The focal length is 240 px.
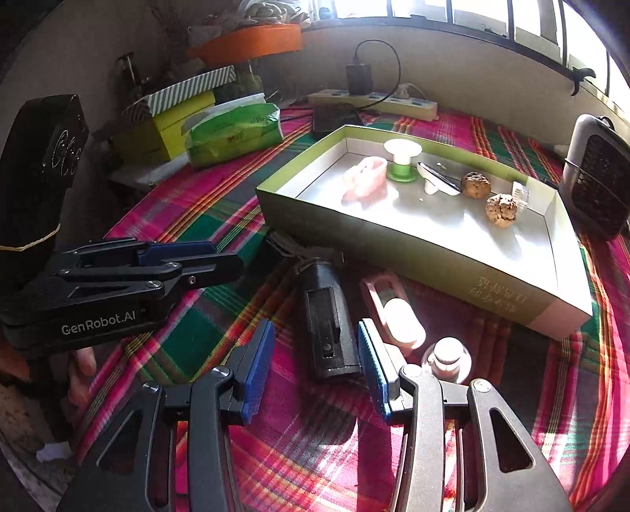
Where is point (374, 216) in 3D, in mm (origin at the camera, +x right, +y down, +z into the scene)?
(48, -38, 183)

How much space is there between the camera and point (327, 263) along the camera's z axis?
140 millimetres

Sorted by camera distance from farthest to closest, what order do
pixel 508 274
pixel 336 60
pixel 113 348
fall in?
pixel 336 60
pixel 113 348
pixel 508 274

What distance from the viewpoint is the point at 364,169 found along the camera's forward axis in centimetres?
19.7

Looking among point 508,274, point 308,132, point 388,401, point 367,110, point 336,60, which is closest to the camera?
point 388,401

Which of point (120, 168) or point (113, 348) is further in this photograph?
point (120, 168)

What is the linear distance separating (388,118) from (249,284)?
1.162ft

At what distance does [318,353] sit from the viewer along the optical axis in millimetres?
106

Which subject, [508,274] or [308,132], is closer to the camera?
[508,274]

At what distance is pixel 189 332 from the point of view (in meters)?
0.14

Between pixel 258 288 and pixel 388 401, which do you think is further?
pixel 258 288

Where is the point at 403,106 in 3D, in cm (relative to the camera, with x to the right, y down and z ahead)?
(15.8, -27.5, 33.8)

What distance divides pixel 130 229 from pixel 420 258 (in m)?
0.31

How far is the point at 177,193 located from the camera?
0.870 feet

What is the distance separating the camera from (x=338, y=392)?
4.27 inches

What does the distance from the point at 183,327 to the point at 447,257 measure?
166 mm

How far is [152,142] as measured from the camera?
0.34m

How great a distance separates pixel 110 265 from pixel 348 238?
0.16 m

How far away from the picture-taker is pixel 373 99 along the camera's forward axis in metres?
0.36

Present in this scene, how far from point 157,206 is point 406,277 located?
0.944 feet

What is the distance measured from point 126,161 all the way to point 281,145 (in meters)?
0.46

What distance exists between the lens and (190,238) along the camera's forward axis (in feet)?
0.66

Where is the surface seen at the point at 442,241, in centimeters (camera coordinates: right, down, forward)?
(9.5, -1.7, 16.0)
